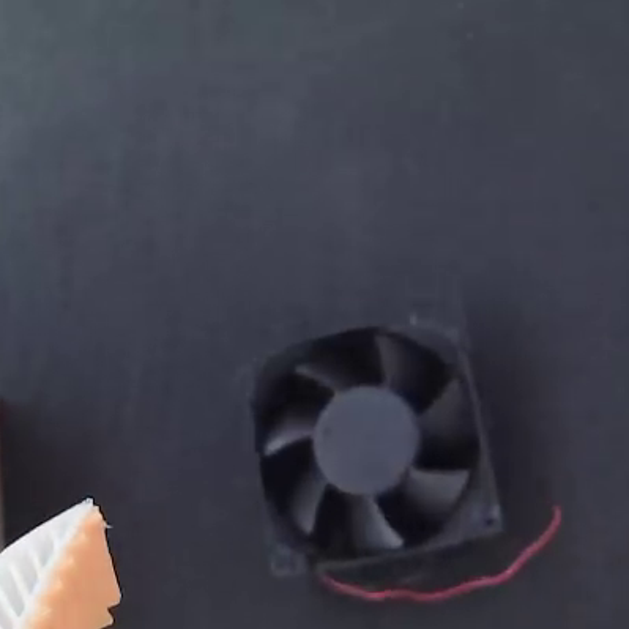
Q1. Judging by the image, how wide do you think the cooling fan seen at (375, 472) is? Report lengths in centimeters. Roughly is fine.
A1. approximately 9cm

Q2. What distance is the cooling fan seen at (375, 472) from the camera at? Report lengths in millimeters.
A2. approximately 338mm

